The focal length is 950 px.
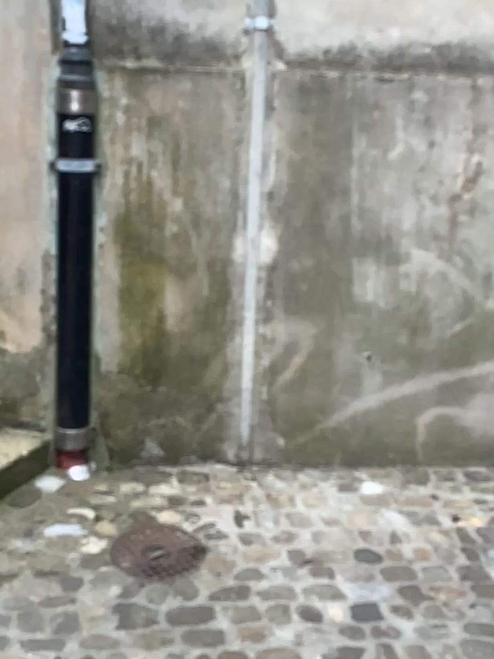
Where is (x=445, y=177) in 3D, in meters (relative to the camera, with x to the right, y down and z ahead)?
(0.64, -0.49, 3.01)

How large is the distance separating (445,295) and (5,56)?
1.58 m

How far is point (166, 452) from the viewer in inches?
122

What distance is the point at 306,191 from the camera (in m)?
2.96

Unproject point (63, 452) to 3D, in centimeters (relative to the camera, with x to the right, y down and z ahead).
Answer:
(-57, 38, 299)

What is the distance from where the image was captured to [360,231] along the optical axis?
3.01 metres

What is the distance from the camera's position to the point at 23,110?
2810 millimetres

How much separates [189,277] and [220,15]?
81 centimetres

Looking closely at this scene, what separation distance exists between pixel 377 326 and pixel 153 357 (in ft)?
2.41

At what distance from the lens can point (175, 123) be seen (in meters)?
2.88

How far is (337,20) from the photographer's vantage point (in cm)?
288

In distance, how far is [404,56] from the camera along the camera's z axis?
9.56 ft

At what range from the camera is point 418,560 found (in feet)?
8.82

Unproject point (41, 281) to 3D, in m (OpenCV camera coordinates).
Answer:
(-0.63, -0.15, 2.89)

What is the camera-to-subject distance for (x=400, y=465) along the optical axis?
3.20 meters

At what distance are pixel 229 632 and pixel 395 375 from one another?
111 cm
